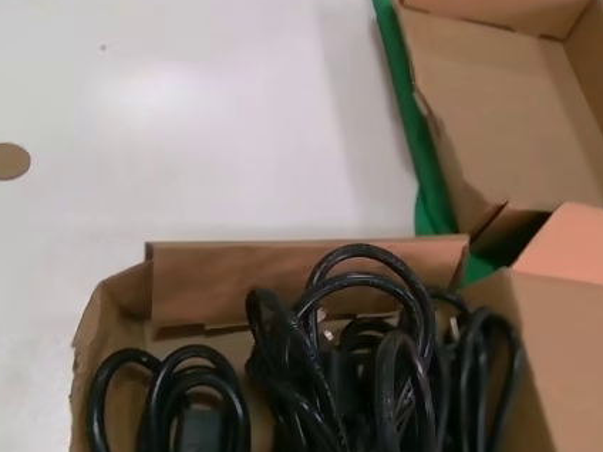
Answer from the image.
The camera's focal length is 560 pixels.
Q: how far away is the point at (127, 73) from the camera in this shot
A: 39.1cm.
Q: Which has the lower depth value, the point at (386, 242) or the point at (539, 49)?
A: The point at (386, 242).
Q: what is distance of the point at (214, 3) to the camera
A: 44.5cm.
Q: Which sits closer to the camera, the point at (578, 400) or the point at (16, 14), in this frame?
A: The point at (578, 400).
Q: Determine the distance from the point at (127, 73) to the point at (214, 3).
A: 10.0cm.
